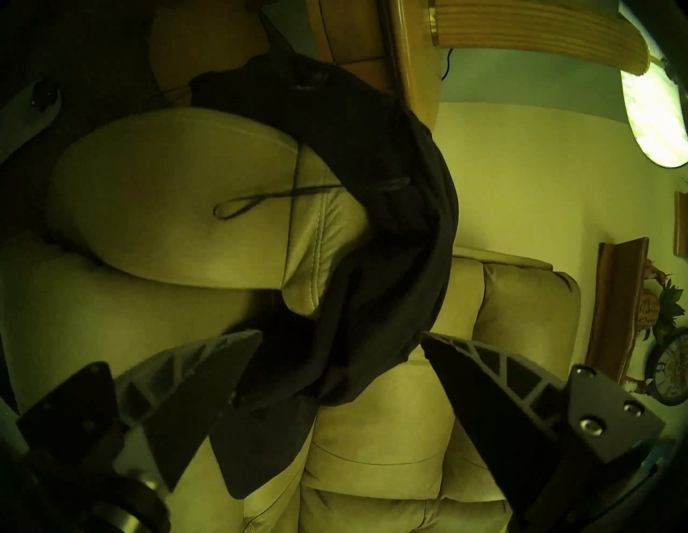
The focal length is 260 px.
What depth would a depth sensor at the camera report for the spot at pixel column 496, row 279?
1: 33 cm
2: 63 cm
2
What depth would a depth sensor at the camera report for the jacket at column 390, row 231?
1: 12 cm
2: 7 cm
3: 22 cm
4: 38 cm
3
What depth would a depth sensor at the camera report for the spot at pixel column 107, row 310?
1: 9 cm
2: 67 cm
3: 18 cm
4: 35 cm
3
What depth would a depth sensor at the camera report for the spot at pixel column 451, row 149?
1: 75 cm
2: 115 cm
3: 49 cm
2
What depth would a depth sensor at the camera report for the thin drawcord at column 278, row 194?
1: 21 cm
2: 10 cm
3: 5 cm
1
